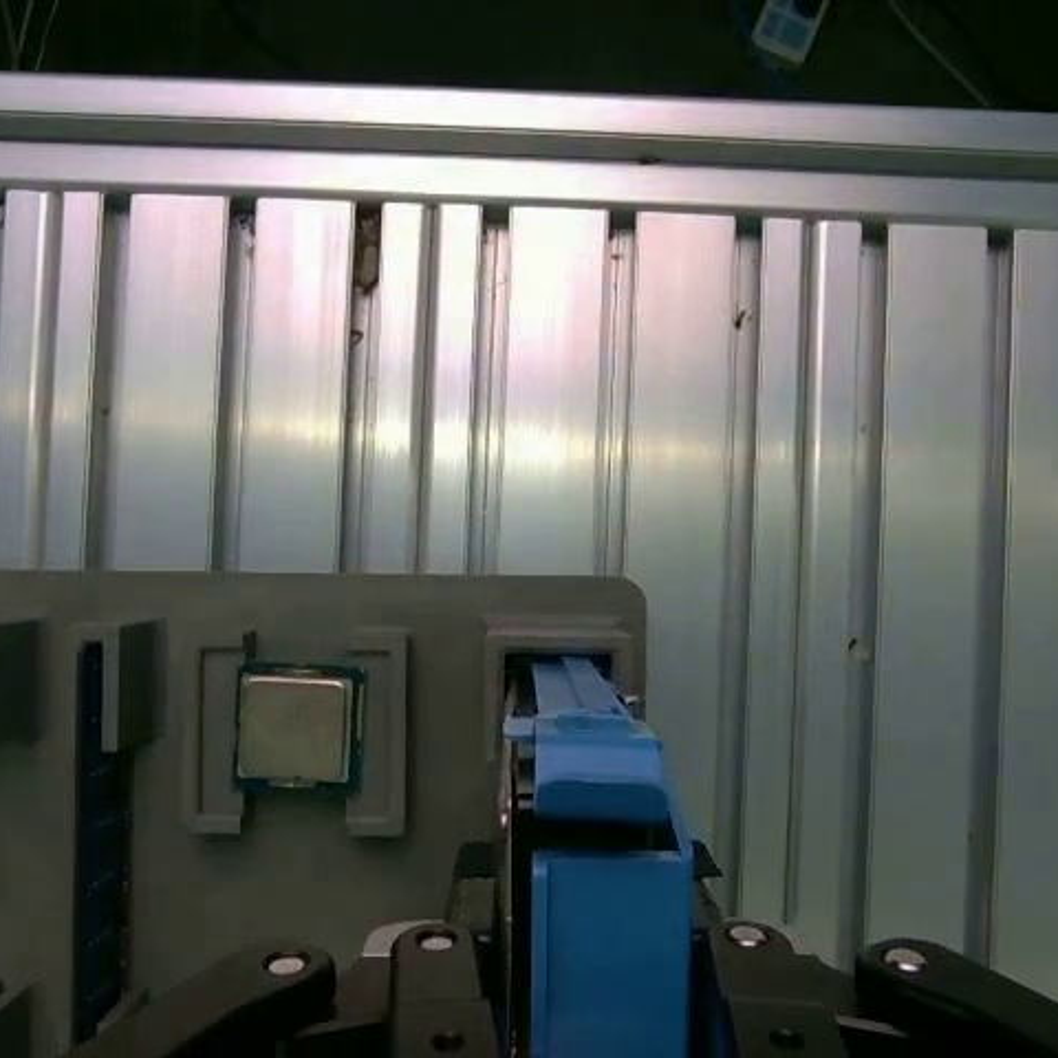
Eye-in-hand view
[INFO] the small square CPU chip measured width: 0.034 m
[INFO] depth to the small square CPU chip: 0.250 m
